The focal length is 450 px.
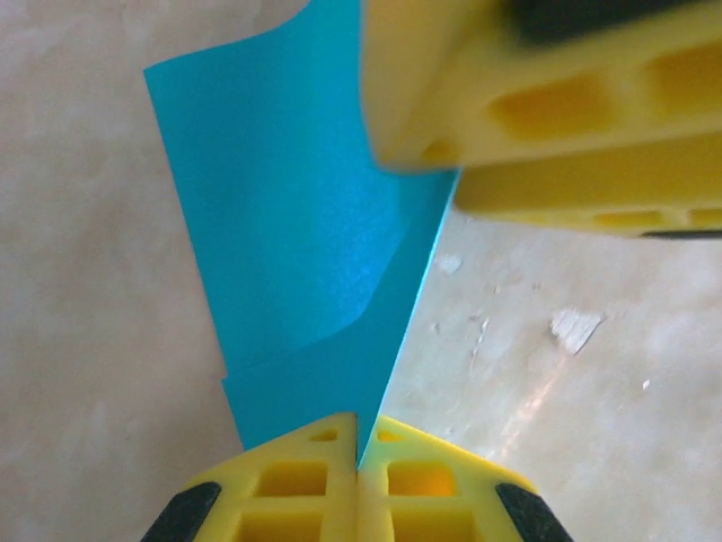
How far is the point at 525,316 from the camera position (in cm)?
13.3

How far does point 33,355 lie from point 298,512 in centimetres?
9.7

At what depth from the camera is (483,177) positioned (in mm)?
80

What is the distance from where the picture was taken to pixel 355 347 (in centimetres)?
12.4

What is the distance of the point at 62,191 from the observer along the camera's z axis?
0.413 ft

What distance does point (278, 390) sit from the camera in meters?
0.120

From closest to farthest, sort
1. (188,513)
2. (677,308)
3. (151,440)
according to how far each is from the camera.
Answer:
1. (188,513)
2. (151,440)
3. (677,308)

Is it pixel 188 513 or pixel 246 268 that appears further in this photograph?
pixel 246 268

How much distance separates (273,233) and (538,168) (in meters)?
0.078

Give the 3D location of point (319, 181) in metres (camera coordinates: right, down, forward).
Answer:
(-0.010, -0.028, 0.134)

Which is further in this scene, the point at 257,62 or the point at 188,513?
the point at 257,62

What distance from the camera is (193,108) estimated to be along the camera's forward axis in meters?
0.135

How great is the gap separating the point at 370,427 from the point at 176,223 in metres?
0.083

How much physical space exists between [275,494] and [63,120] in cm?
12.4

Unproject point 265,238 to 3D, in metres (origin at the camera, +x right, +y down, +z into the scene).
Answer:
(-0.025, -0.010, 0.129)

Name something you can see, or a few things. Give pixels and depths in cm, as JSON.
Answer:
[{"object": "paper", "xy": [295, 226], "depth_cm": 13.1}]

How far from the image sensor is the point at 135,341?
0.120 metres

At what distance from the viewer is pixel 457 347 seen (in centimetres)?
12.9
